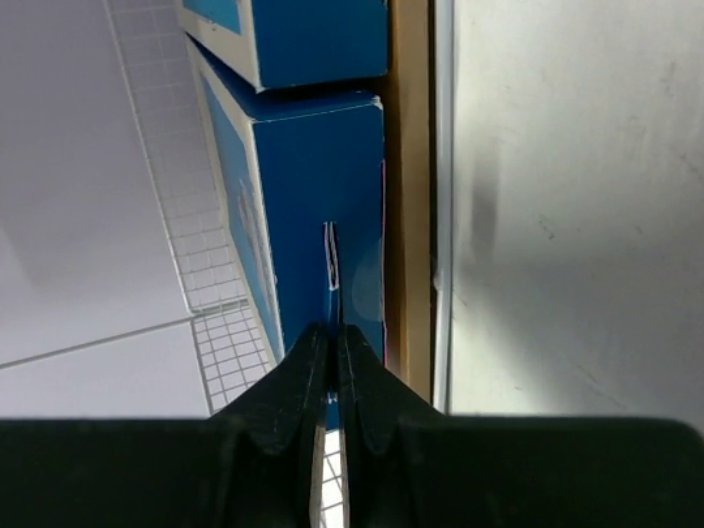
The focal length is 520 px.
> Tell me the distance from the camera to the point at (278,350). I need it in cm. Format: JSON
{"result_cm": 17}
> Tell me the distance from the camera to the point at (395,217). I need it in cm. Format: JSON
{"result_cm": 16}
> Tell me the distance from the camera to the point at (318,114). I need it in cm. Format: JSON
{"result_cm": 12}
